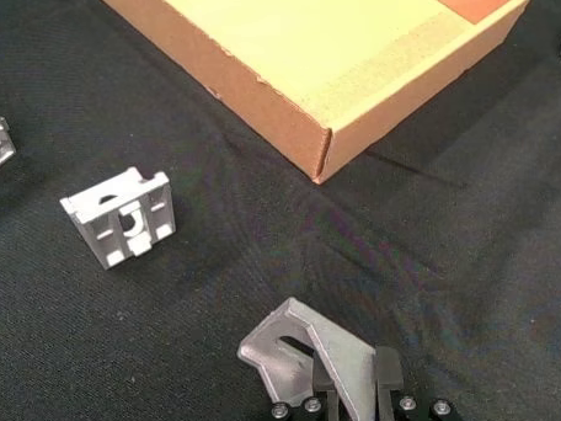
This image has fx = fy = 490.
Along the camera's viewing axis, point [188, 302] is 21 centimetres out.
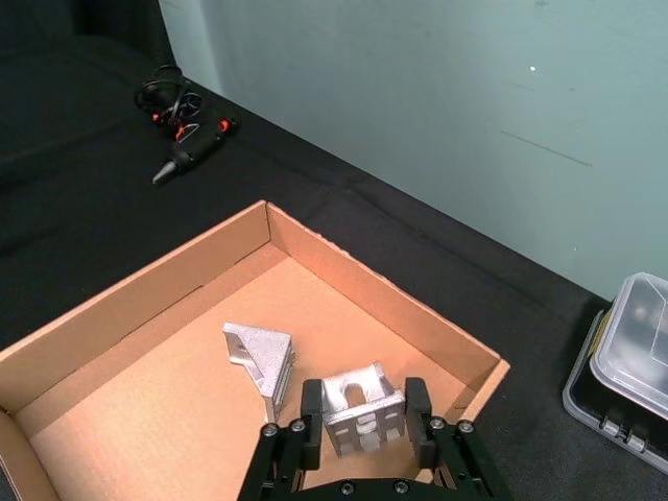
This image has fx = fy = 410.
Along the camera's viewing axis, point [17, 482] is 18 centimetres out.
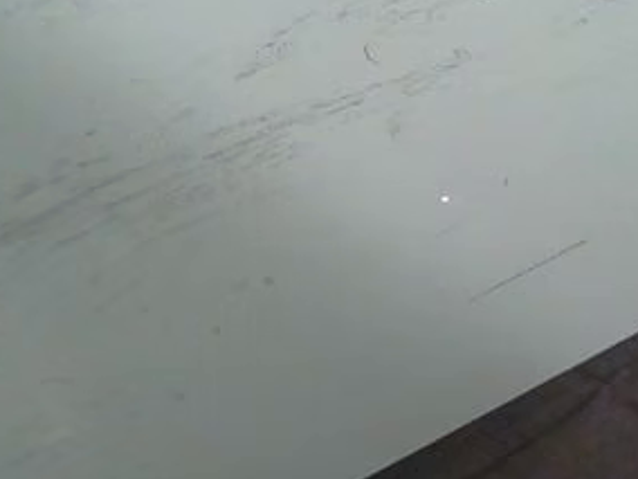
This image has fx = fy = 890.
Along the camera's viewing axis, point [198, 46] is 66 centimetres out.
